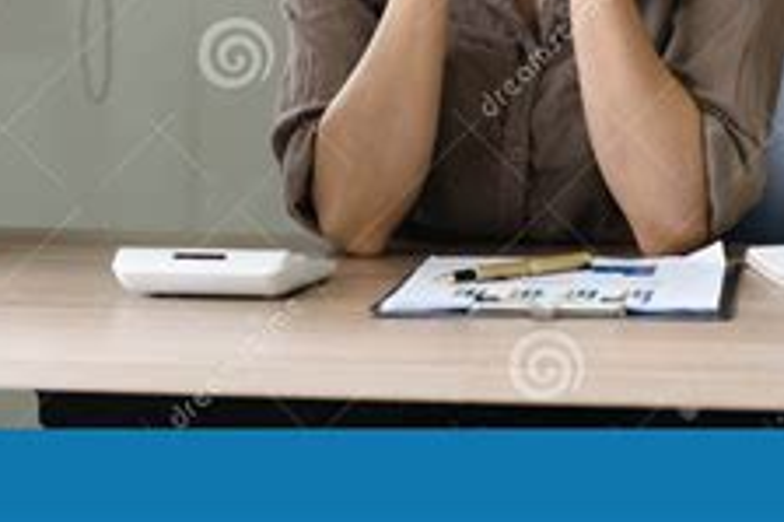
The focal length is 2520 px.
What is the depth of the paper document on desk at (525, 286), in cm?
166.7
